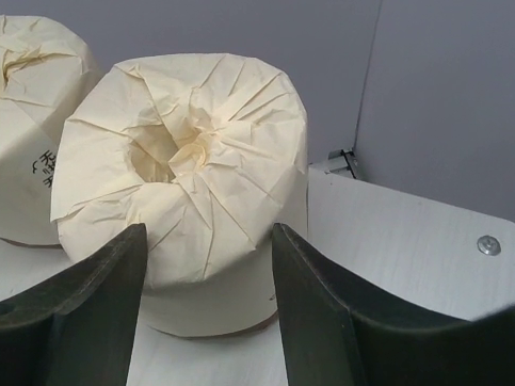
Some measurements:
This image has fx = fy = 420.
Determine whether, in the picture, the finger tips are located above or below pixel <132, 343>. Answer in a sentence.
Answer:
The finger tips appear above pixel <132, 343> in the picture.
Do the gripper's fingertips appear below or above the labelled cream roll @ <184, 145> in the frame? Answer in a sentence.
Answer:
The gripper's fingertips appear below the labelled cream roll @ <184, 145> in the frame.
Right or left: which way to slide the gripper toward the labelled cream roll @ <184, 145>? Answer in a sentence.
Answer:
To bring the tool in line with the labelled cream roll @ <184, 145>, nudge it left.
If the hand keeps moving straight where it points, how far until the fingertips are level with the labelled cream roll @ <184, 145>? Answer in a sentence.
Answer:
Along where the gripper points, the separation between its tips and the labelled cream roll @ <184, 145> is 0.043 m.
